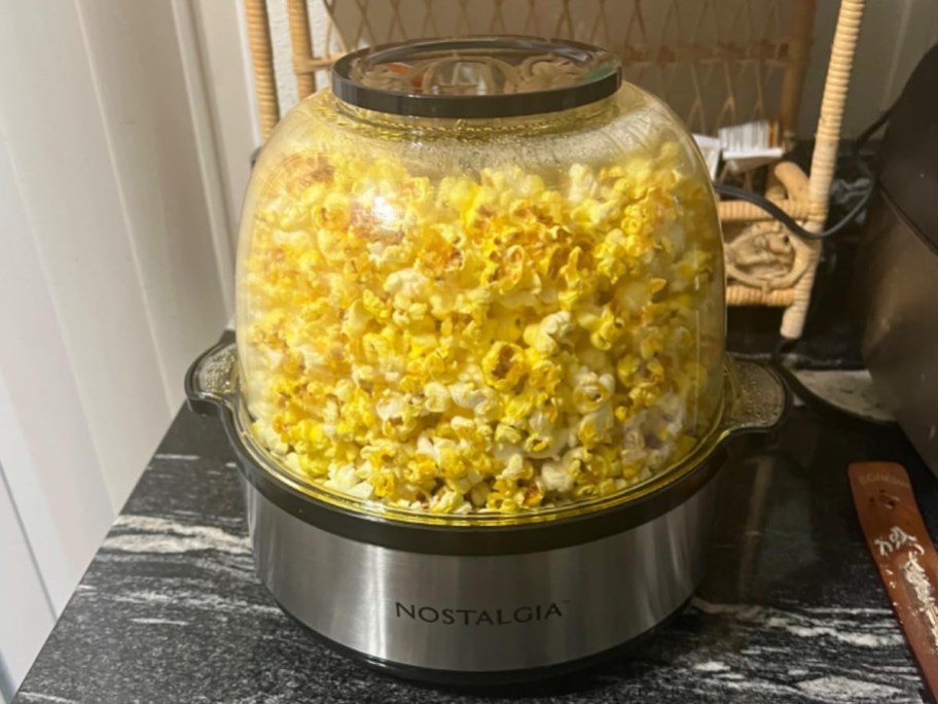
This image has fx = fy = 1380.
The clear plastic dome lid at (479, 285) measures 9.0 in across.
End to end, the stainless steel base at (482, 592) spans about 8.3 in.
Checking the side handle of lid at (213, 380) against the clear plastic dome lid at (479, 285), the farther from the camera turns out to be the side handle of lid.
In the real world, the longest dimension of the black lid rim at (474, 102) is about 5.3 in.
